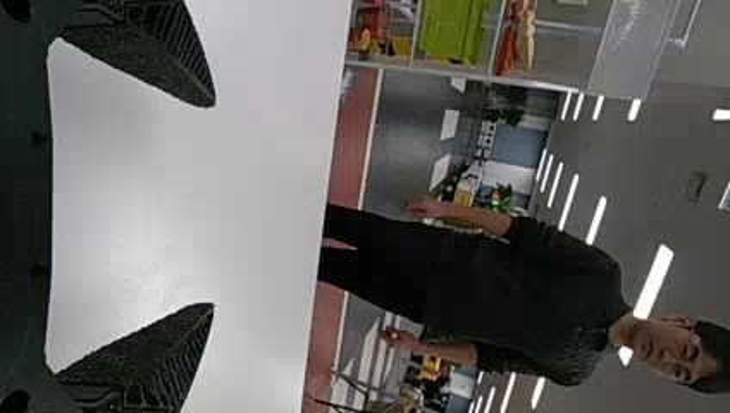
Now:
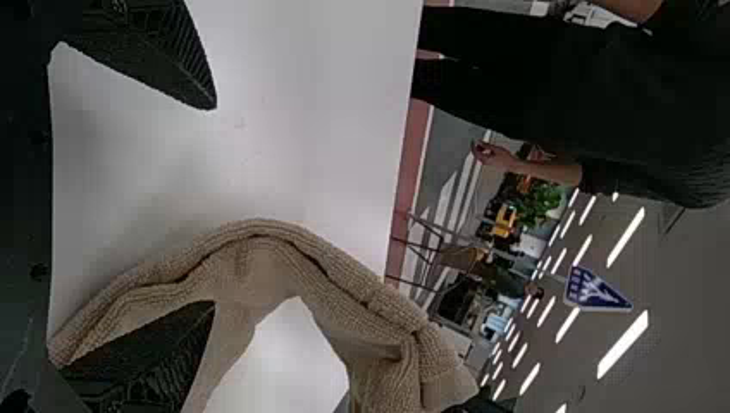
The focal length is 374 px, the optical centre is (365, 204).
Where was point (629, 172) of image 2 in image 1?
[513, 354]
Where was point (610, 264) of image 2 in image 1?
[534, 406]
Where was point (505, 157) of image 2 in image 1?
[410, 341]
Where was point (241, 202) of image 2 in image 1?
out of view
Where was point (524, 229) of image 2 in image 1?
[452, 368]
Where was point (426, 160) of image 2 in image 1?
[347, 313]
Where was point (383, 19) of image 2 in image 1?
[279, 327]
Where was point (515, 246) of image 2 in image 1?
[446, 387]
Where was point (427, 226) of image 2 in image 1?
[351, 382]
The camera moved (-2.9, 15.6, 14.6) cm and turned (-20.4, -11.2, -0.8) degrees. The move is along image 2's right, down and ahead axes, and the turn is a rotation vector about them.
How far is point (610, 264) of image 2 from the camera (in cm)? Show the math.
Match in image 1: (534, 406)
Lens distortion: small
Without the rotation = (534, 406) rotated by (20.4, 11.2, 0.8) degrees = (602, 271)
Shift in x = 602 - 610 = -8 px, too small to triangulate
Estimated depth: about 571.9 cm
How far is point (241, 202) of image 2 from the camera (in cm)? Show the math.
Match in image 1: out of view, so can't triangulate
Estimated depth: about 27.7 cm
